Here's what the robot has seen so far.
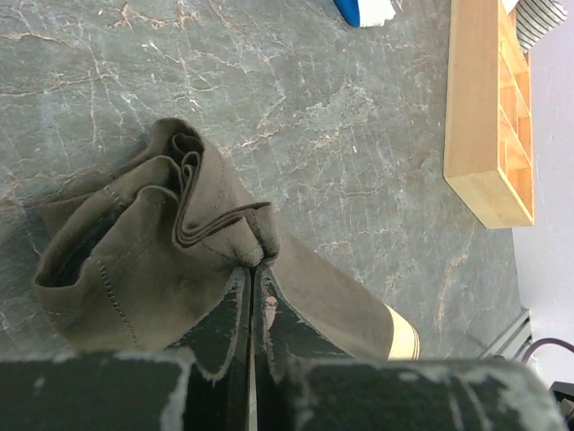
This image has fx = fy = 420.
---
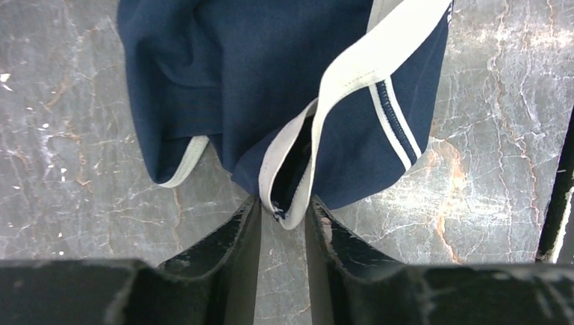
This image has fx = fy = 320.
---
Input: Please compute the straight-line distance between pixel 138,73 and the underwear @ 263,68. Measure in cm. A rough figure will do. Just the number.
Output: 6
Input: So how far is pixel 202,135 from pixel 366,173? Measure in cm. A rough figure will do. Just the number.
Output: 9
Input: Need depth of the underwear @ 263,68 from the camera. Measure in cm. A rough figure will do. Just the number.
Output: 15
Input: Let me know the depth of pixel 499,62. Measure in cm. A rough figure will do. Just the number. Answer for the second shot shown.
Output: 15
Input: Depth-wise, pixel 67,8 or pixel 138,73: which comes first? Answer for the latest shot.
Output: pixel 138,73
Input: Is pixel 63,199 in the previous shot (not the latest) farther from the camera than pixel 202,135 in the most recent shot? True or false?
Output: false
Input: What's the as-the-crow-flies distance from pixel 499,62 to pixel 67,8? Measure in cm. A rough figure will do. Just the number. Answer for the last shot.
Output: 24
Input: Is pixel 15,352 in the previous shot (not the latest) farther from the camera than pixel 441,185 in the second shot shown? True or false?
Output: false
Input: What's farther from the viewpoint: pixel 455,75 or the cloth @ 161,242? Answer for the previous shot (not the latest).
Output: pixel 455,75
